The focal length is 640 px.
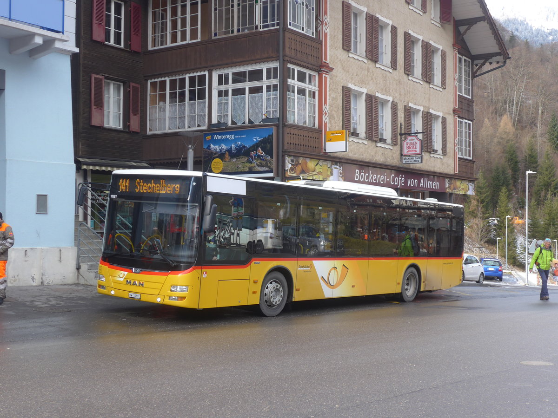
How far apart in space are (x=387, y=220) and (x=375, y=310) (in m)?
2.47

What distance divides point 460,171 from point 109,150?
1728 centimetres

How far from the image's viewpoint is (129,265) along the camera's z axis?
36.8 ft

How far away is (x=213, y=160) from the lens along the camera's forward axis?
21.2 metres

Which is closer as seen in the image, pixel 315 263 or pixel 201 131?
pixel 315 263

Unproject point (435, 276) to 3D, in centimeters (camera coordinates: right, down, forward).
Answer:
(441, 190, 1805)

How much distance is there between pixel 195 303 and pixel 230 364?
11.2 feet

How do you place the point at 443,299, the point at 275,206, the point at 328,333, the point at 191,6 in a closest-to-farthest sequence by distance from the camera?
the point at 328,333 < the point at 275,206 < the point at 443,299 < the point at 191,6

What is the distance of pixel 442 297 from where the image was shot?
19.6 m

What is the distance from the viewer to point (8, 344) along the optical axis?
8.43 meters

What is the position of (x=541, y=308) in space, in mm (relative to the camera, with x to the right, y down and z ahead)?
(6449, 2455, 15789)

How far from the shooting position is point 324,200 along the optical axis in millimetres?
13820

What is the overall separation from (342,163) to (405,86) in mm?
6287

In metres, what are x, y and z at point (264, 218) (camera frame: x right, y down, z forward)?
(-0.27, 0.19, 12.16)

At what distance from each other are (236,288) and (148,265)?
165 cm

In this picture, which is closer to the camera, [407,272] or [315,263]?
[315,263]

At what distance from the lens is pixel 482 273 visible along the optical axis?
3450cm

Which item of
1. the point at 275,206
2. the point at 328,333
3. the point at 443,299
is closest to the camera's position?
the point at 328,333

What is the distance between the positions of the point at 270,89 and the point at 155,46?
5212mm

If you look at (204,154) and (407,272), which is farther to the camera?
(204,154)

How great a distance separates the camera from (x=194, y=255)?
1078 cm

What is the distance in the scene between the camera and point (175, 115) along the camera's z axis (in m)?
22.4

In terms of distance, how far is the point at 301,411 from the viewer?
554cm
